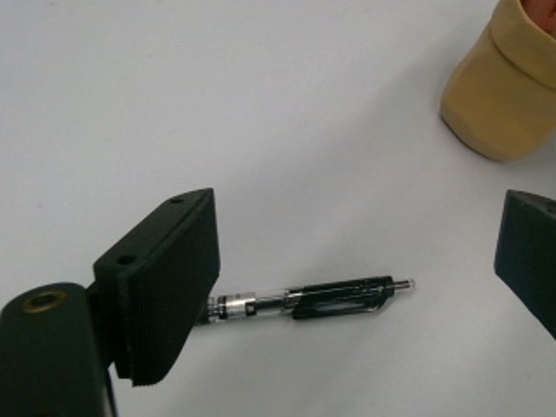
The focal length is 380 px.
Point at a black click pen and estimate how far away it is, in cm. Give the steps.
Location: (357, 296)
Edge pixels: (304, 287), (308, 316)
Size in the image = √((308 − 304)² + (316 − 287)²) = 29 px
Actual size ≈ 1.4 cm
Depth = focal length × actual size ÷ size in the image = 380 × 1.4 ÷ 29 = 18.3 cm
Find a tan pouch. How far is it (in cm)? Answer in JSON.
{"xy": [518, 89], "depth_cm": 18.6}
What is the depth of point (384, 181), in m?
0.21
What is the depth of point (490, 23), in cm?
18.6
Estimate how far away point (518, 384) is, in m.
0.18
